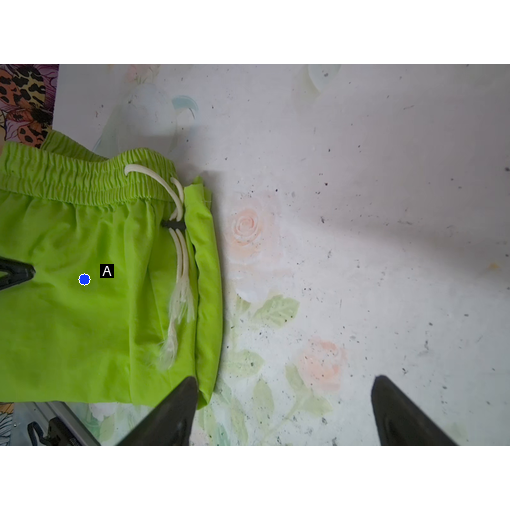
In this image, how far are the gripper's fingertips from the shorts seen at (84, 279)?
28.2 centimeters
